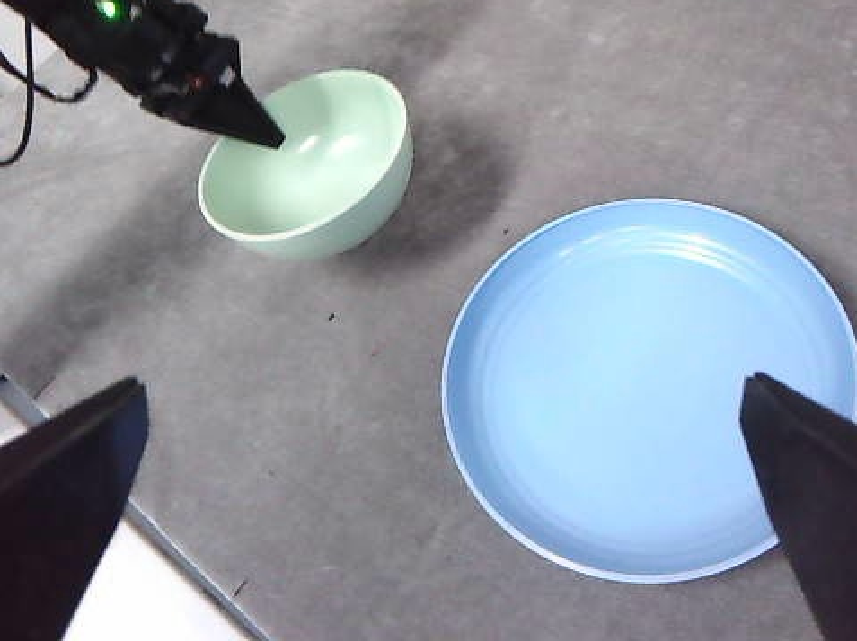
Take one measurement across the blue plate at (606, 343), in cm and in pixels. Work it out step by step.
Real size ≈ 19.8 cm
Edge pixels: (535, 551), (751, 223)
Size in pixels = sqrt((751 - 535)^2 + (551 - 223)^2) = 393 px
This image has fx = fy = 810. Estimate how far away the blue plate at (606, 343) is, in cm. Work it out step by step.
Distance from the camera = focal length * real size / size in pixels = 810 * 19.8 / 393 = 40.8 cm
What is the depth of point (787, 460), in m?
0.107
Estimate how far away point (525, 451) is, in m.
0.409
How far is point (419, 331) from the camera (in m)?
0.476
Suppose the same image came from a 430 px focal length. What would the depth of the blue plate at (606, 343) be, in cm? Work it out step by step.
Distance from the camera = focal length * real size / size in pixels = 430 * 19.8 / 393 = 21.7 cm
